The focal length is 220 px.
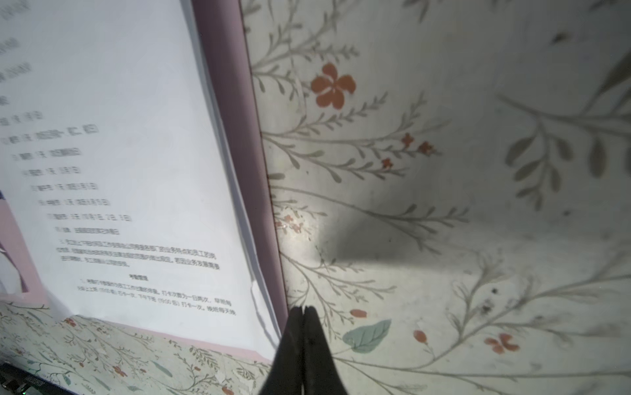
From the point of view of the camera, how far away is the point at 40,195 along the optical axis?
14.4cm

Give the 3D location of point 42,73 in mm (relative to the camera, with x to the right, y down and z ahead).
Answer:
(-122, -52, 103)

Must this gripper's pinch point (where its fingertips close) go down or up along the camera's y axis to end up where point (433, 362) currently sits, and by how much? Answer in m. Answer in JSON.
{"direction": "down", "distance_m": 0.031}

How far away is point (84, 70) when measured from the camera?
9.6 centimetres

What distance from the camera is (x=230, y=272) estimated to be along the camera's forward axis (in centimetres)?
12.6

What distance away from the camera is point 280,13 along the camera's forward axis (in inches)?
2.94

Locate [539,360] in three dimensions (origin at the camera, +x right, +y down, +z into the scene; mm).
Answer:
(103, 68, 97)

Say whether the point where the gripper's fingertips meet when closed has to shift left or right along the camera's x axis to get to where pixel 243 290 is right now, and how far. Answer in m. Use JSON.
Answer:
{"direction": "left", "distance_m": 0.035}

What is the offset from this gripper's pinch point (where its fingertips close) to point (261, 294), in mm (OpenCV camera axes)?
(-23, 3, 29)

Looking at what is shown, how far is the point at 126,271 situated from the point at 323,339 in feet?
0.486

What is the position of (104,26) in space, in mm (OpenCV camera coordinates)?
(-77, -60, 85)

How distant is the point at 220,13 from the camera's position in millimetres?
78

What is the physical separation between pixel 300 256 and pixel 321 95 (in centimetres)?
7.1

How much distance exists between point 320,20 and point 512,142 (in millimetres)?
72

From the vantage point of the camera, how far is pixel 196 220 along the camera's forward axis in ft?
0.380

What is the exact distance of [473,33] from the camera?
6.3 cm

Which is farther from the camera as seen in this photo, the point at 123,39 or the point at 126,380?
the point at 126,380

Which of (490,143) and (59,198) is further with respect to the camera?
(59,198)

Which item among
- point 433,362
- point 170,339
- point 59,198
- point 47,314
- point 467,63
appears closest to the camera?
point 467,63

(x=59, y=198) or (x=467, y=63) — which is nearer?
(x=467, y=63)

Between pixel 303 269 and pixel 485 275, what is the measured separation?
0.258 ft

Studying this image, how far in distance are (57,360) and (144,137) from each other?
40.9 centimetres

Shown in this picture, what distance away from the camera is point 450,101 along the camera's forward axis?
0.071 m

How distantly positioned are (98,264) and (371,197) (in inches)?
7.48

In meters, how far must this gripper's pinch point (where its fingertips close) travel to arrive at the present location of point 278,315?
0.043

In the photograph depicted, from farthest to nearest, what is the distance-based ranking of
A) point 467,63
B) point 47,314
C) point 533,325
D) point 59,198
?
point 47,314 → point 59,198 → point 533,325 → point 467,63

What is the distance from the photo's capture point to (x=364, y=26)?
70mm
